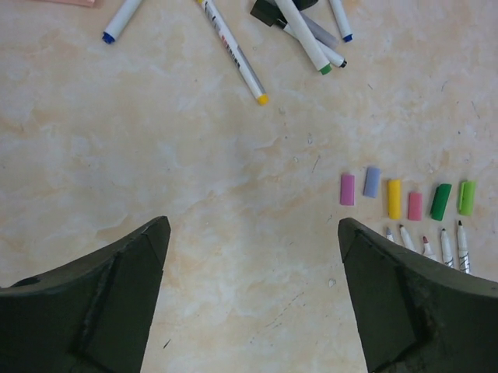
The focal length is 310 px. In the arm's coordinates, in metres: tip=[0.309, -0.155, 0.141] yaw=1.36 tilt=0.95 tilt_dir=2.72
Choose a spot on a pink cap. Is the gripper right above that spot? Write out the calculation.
Pink cap: pixel (414, 197)
Where the gripper would land: (216, 215)
Offset right in the picture: about 0.216 m
Offset up in the picture: about 0.018 m
Picture right, in the arm's axes = (cos(yaw), sin(yaw)) = (cos(1.36), sin(1.36)) = (0.209, 0.978)
Picture up, in the arm's axes = (-sin(yaw), cos(yaw)) = (-0.978, 0.209)
Move = offset right * picture right + offset up * picture up = 0.216 * (0.209, 0.978) + 0.018 * (-0.978, 0.209) = (0.028, 0.215) m
New position = tip + move = (0.309, -0.155) + (0.028, 0.215) = (0.337, 0.060) m
Distance to move = sqrt(0.028^2 + 0.215^2) = 0.217 m
Lined up (within 0.02 m)? 0.217 >= 0.02, so no
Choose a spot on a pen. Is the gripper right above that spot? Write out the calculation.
Pen: pixel (230, 44)
Where the gripper would land: (216, 215)
Offset right in the picture: about 0.009 m
Offset up in the picture: about 0.149 m
Picture right, in the arm's axes = (cos(yaw), sin(yaw)) = (cos(1.36), sin(1.36)) = (0.209, 0.978)
Picture up, in the arm's axes = (-sin(yaw), cos(yaw)) = (-0.978, 0.209)
Move = offset right * picture right + offset up * picture up = 0.009 * (0.209, 0.978) + 0.149 * (-0.978, 0.209) = (-0.144, 0.040) m
New position = tip + move = (0.309, -0.155) + (-0.144, 0.040) = (0.165, -0.115) m
Distance to move = sqrt((-0.144)^2 + 0.040^2) = 0.149 m
Lined up (within 0.02 m)? 0.149 >= 0.02, so no
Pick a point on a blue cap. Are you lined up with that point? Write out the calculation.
Blue cap: pixel (106, 36)
Where the gripper would land: (216, 215)
Offset right in the picture: about -0.090 m
Offset up in the picture: about 0.141 m
Picture right, in the arm's axes = (cos(yaw), sin(yaw)) = (cos(1.36), sin(1.36)) = (0.209, 0.978)
Picture up, in the arm's axes = (-sin(yaw), cos(yaw)) = (-0.978, 0.209)
Move = offset right * picture right + offset up * picture up = -0.090 * (0.209, 0.978) + 0.141 * (-0.978, 0.209) = (-0.157, -0.059) m
New position = tip + move = (0.309, -0.155) + (-0.157, -0.059) = (0.152, -0.214) m
Distance to move = sqrt((-0.157)^2 + (-0.059)^2) = 0.168 m
Lined up (within 0.02 m)? 0.168 >= 0.02, so no
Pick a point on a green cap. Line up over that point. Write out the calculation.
Green cap: pixel (441, 196)
Where the gripper would land: (216, 215)
Offset right in the picture: about 0.251 m
Offset up in the picture: about 0.019 m
Picture right, in the arm's axes = (cos(yaw), sin(yaw)) = (cos(1.36), sin(1.36)) = (0.209, 0.978)
Picture up, in the arm's axes = (-sin(yaw), cos(yaw)) = (-0.978, 0.209)
Move = offset right * picture right + offset up * picture up = 0.251 * (0.209, 0.978) + 0.019 * (-0.978, 0.209) = (0.034, 0.249) m
New position = tip + move = (0.309, -0.155) + (0.034, 0.249) = (0.343, 0.094) m
Distance to move = sqrt(0.034^2 + 0.249^2) = 0.251 m
Lined up before moving (within 0.02 m)? 0.251 >= 0.02, so no
